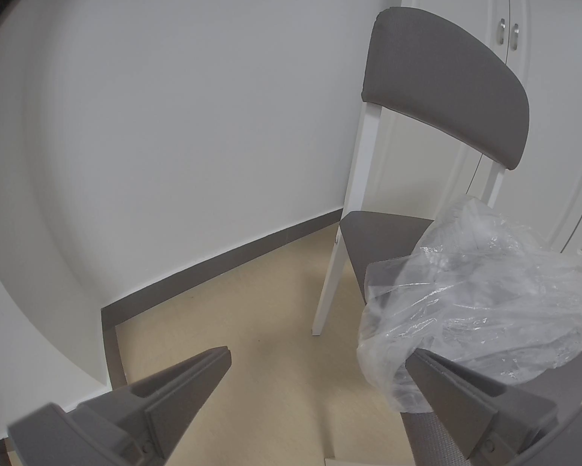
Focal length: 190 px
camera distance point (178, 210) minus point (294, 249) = -38.0 cm
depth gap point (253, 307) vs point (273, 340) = 10.2 cm
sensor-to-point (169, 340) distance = 49.7 cm
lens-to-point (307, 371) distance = 45.1 cm
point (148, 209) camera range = 49.4 cm
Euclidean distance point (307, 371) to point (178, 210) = 60.0 cm
